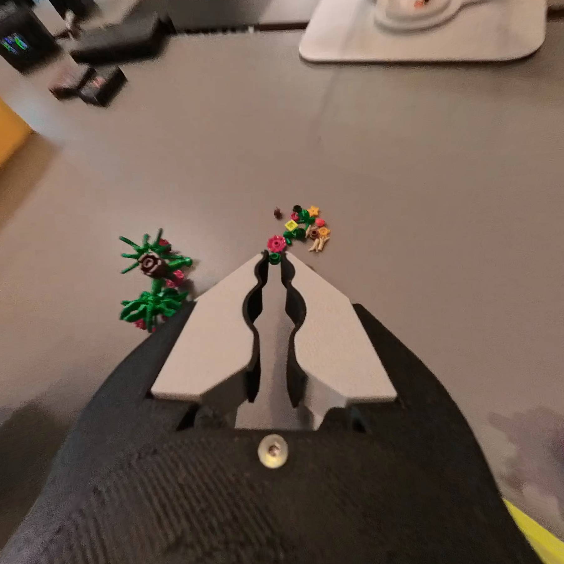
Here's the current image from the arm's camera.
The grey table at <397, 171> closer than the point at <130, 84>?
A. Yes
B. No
A
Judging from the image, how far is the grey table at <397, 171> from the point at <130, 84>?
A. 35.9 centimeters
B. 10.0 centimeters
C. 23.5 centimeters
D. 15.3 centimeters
A
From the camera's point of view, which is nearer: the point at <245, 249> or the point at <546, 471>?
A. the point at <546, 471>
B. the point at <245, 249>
A
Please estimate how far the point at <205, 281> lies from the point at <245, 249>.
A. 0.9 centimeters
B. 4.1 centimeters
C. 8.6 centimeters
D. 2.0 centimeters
B
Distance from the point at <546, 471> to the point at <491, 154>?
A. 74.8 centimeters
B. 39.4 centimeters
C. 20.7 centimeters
C
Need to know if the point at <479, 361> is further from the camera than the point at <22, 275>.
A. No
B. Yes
A
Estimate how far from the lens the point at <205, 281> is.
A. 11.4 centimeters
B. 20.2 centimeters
B
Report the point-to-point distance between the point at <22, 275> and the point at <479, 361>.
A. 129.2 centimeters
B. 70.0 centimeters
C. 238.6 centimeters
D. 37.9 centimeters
D
